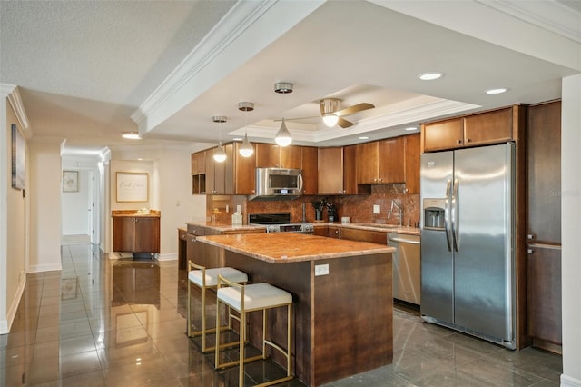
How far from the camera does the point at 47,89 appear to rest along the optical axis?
3701mm

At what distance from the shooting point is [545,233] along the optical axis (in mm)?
3326

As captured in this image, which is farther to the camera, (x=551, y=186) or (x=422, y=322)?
(x=422, y=322)

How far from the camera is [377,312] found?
300 cm

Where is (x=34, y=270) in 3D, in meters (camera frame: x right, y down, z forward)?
(-4.40, 1.32, 6.66)

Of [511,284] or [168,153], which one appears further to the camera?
[168,153]

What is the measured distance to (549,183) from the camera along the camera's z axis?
3307 millimetres

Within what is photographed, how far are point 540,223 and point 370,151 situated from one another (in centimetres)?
262

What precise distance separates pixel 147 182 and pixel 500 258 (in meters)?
7.50

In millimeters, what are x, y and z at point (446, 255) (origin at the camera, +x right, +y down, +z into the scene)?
(1540, 615, 3822)

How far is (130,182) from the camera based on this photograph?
339 inches

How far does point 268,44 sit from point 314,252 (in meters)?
1.44

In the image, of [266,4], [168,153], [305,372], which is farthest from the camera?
[168,153]

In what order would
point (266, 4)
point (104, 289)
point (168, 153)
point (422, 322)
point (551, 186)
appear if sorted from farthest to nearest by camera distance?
point (168, 153)
point (104, 289)
point (422, 322)
point (551, 186)
point (266, 4)

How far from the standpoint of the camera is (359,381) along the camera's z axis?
277 cm

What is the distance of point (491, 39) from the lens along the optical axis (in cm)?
198

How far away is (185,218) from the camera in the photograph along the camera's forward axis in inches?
322

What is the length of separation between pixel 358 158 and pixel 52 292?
4.68 meters

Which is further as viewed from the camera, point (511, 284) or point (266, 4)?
point (511, 284)

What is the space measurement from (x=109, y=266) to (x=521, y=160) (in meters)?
6.78

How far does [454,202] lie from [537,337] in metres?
1.35

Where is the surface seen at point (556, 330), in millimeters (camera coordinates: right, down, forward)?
(2217, 1140, 3227)

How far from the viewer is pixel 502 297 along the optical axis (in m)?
3.38
